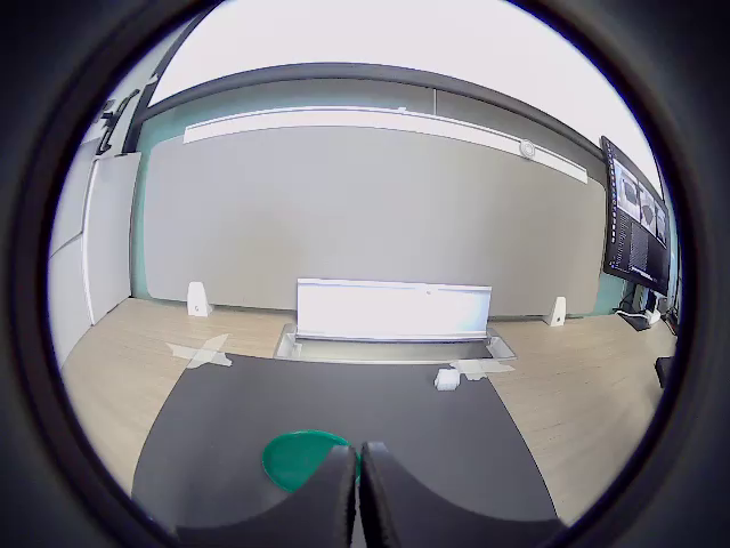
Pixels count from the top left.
Is the white terminal seen at (x=447, y=379) less than 20 cm away from where the picture was taken?
Answer: No.
Which is further into the scene, the green lid seen at (x=301, y=457) or the spot at pixel (x=526, y=421)?
Answer: The spot at pixel (x=526, y=421).
The spot at pixel (x=461, y=472) is how far from the white terminal seen at (x=447, y=379)?
Answer: 14.4 cm.
how far between the spot at pixel (x=526, y=421) and the green lid seen at (x=301, y=457)
Answer: 24.4 cm.
What distance is the spot at pixel (x=461, y=472) from the camera at?
Answer: 22.4 cm.
For this image, is the spot at pixel (x=207, y=400) less than 50 cm away from the camera?
Answer: Yes.
what depth is the spot at pixel (x=598, y=272) at
Answer: 53.3 cm.
Q: distance between the spot at pixel (x=598, y=272) and the spot at pixel (x=172, y=399)?
Answer: 81.8 cm.
